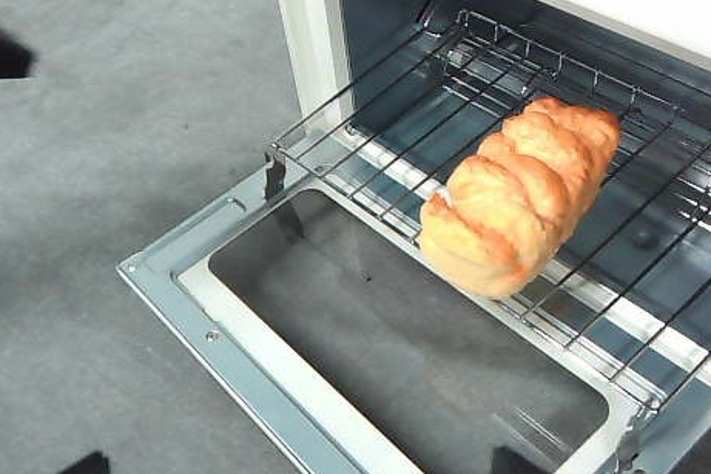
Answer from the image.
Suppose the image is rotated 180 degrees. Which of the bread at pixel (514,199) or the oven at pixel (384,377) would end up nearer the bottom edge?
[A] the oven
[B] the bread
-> [B] the bread
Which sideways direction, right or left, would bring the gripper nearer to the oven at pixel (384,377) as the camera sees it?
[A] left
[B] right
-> [B] right
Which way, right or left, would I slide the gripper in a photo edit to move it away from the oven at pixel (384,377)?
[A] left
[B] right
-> [A] left
